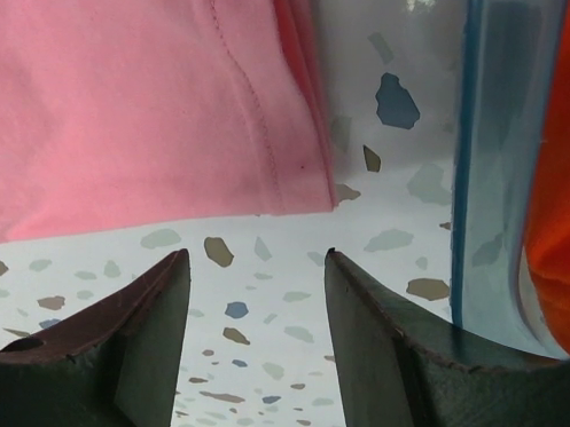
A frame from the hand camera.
Prompt: Compute the distance along the gripper's forward axis from the finger tips to the fabric at pixel (x=88, y=79). Use centimeters.
Response: 5.0 cm

Prompt: For alignment with the fabric at pixel (x=88, y=79), is a left correction of the hand required? Write 1 for yes and 0 for no.
Response: 1

